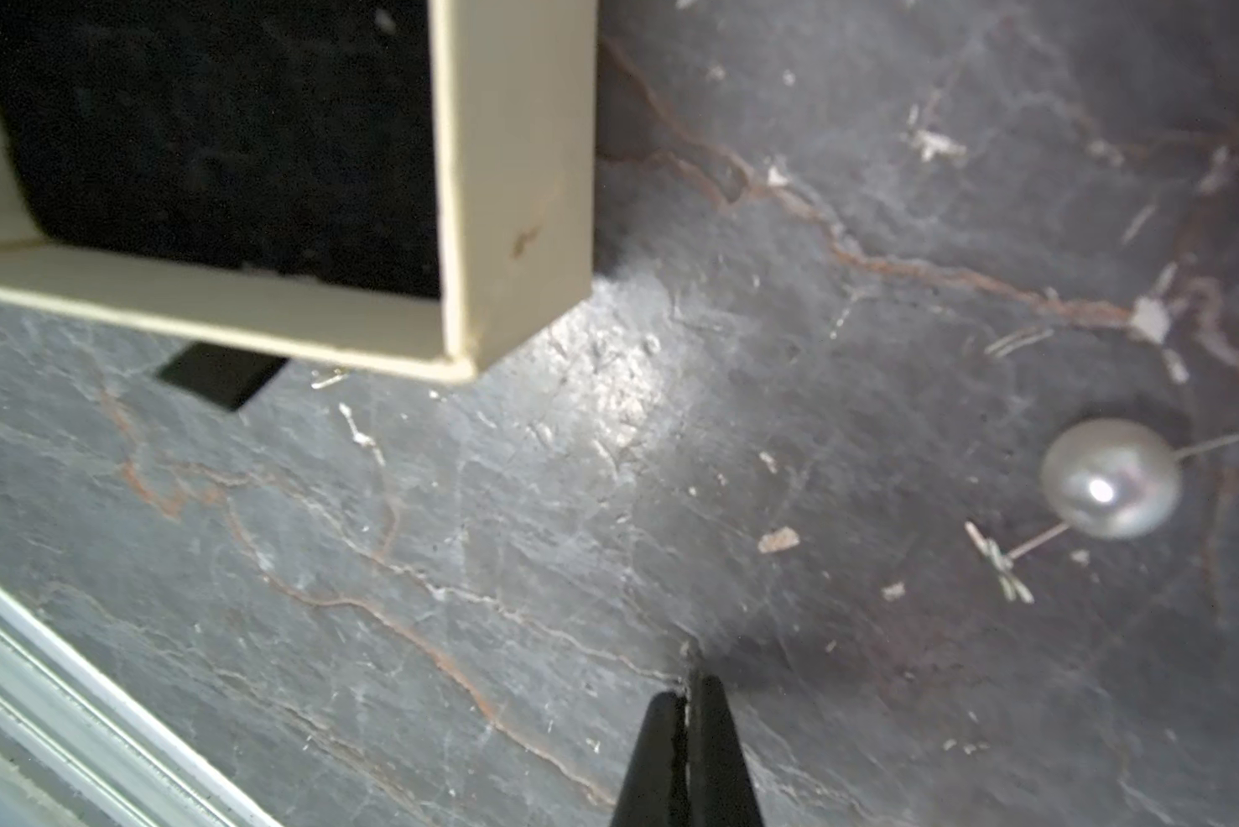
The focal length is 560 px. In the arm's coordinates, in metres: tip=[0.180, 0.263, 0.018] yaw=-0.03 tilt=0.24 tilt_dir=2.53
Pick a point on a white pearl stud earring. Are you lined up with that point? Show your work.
White pearl stud earring: at (1111, 478)
Going straight down, the gripper lands at: (692, 694)
Error right in the image ≈ 0.050 m
Error up in the image ≈ 0.052 m
Image right, in the arm's axes = (cos(yaw), sin(yaw)) = (cos(-0.03), sin(-0.03)) = (1.000, -0.030)
Image up, in the arm's axes = (-sin(yaw), cos(yaw)) = (0.030, 1.000)
Move = error right × image right + error up × image up = 0.050 × (1.000, -0.030) + 0.052 × (0.030, 1.000) = (0.052, 0.050) m
Goal = tip + move = (0.180, 0.263) + (0.052, 0.050) = (0.232, 0.313) m
Distance to move = √(0.052² + 0.050²) = 0.072 m
Lined up (within 0.02 m)? 0.072 ≥ 0.02, so no
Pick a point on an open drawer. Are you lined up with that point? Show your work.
Open drawer: at (513, 147)
Going straight down, the gripper lands at: (692, 694)
Error right in the image ≈ -0.013 m
Error up in the image ≈ 0.084 m
Image right, in the arm's axes = (cos(yaw), sin(yaw)) = (cos(-0.03), sin(-0.03)) = (1.000, -0.030)
Image up, in the arm's axes = (-sin(yaw), cos(yaw)) = (0.030, 1.000)
Move = error right × image right + error up × image up = -0.013 × (1.000, -0.030) + 0.084 × (0.030, 1.000) = (-0.010, 0.084) m
Goal = tip + move = (0.180, 0.263) + (-0.010, 0.084) = (0.170, 0.347) m
Distance to move = √((-0.010)² + 0.084²) = 0.085 m
Lined up (within 0.02 m)? 0.085 ≥ 0.02, so no
